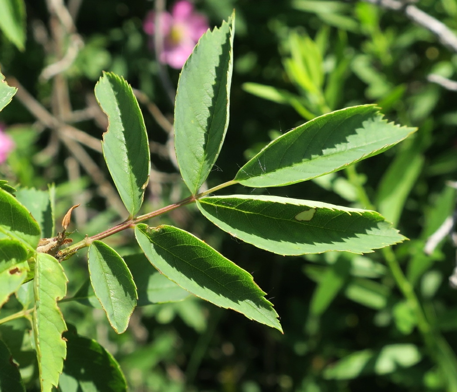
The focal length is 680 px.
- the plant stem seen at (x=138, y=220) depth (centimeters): 12.6
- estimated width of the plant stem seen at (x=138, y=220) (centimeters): 0.1
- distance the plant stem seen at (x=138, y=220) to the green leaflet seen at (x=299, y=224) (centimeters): 3.0
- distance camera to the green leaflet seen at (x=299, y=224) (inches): 4.8
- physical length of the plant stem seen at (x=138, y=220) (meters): 0.035
